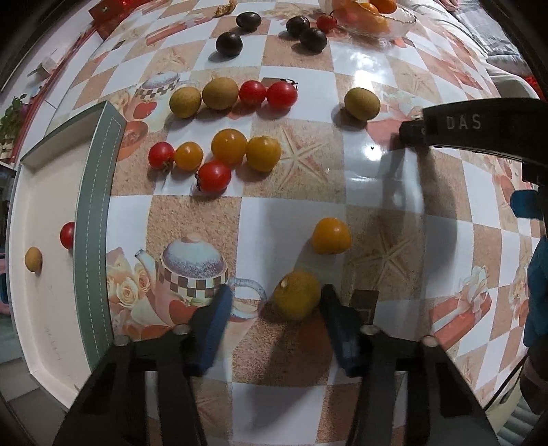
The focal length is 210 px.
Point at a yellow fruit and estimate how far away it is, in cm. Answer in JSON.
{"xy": [297, 294], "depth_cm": 11.2}
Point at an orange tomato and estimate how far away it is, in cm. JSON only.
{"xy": [331, 236], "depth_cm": 11.0}
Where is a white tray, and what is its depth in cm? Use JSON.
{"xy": [97, 220], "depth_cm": 11.4}
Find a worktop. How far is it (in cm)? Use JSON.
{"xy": [359, 178], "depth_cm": 13.3}
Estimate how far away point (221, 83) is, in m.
0.118
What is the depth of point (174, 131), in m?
0.137
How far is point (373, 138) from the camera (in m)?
0.137
